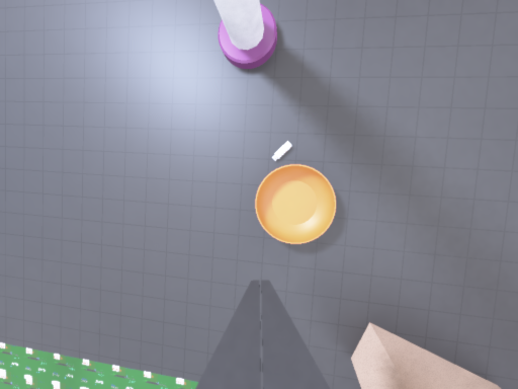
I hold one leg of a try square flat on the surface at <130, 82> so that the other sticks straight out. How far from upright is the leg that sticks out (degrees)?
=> About 0 degrees
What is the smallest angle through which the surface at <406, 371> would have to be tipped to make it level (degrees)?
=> About 90 degrees
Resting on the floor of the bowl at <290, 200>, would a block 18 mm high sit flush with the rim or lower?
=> Yep
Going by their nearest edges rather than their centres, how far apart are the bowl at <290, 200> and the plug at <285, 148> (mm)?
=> About 22 mm
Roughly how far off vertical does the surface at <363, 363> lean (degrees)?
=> About 0 degrees
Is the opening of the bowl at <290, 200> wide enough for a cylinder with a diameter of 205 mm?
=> Nope
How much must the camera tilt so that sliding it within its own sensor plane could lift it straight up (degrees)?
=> About 81 degrees
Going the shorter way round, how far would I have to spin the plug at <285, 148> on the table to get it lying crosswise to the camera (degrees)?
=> About 43 degrees
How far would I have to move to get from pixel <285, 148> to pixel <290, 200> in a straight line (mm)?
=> About 81 mm
